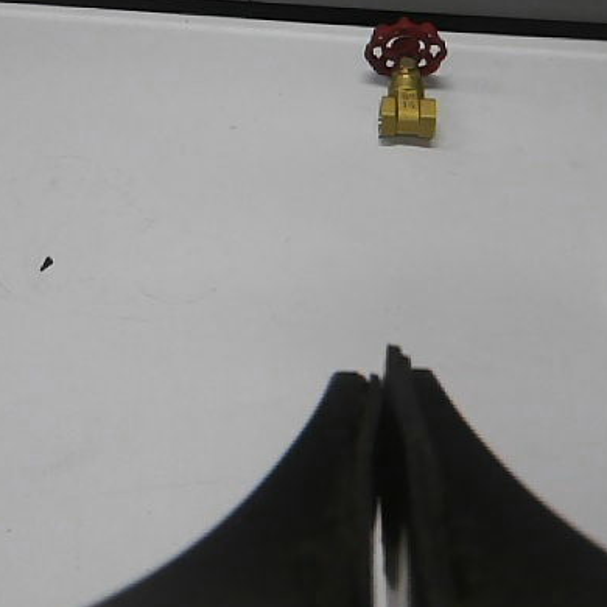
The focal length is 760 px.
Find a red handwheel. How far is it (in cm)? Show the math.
Location: (405, 44)
Edges: (366, 46), (445, 46)
Apparent span = 445 − 366 = 79 px
True span ≈ 5.0 cm
Depth = focal length × true span ÷ apparent span = 760 × 5.0 ÷ 79 = 48.1 cm
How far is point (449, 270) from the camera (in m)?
0.406
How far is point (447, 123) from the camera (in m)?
0.484
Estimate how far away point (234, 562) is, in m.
0.067
